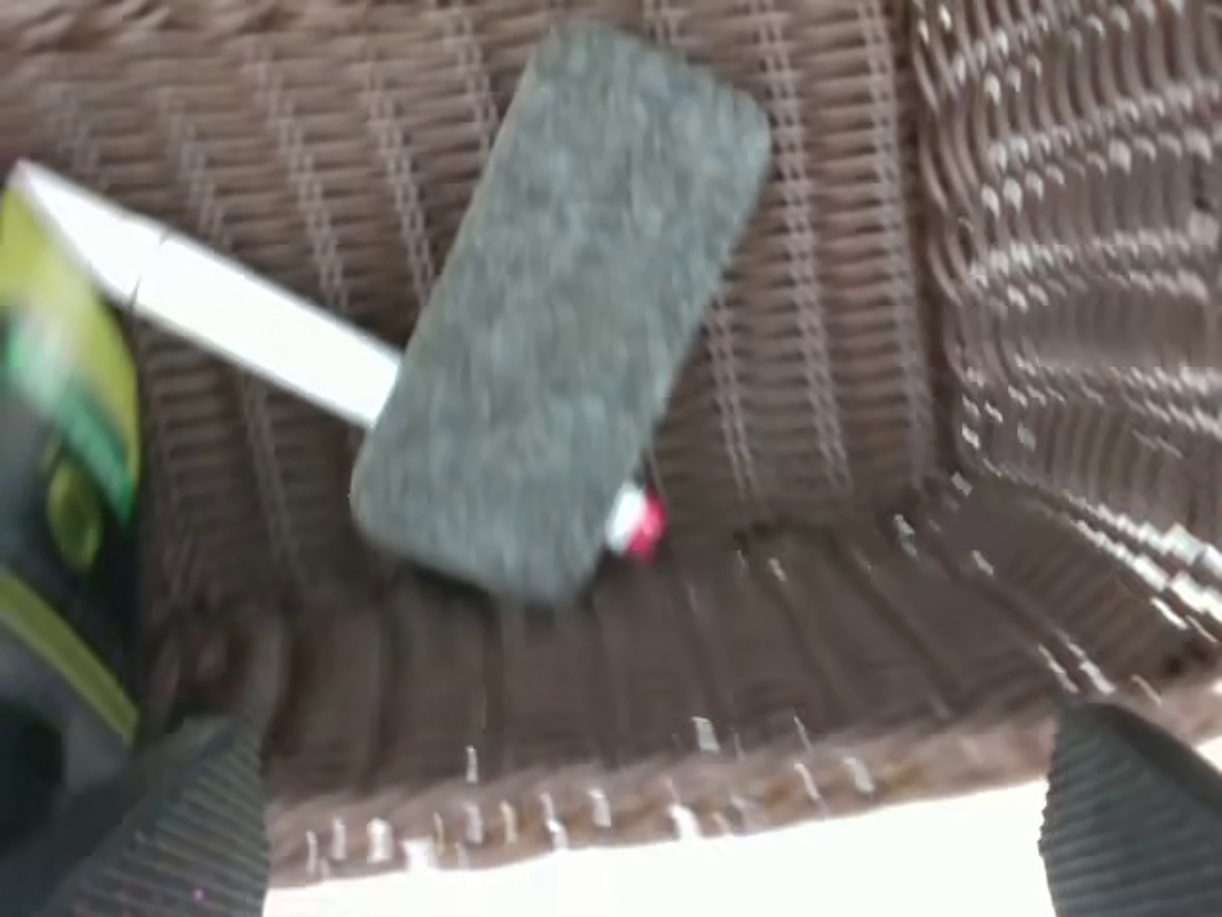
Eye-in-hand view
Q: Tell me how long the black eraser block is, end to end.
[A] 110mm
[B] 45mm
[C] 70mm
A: [A] 110mm
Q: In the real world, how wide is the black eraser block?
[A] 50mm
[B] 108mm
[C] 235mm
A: [A] 50mm
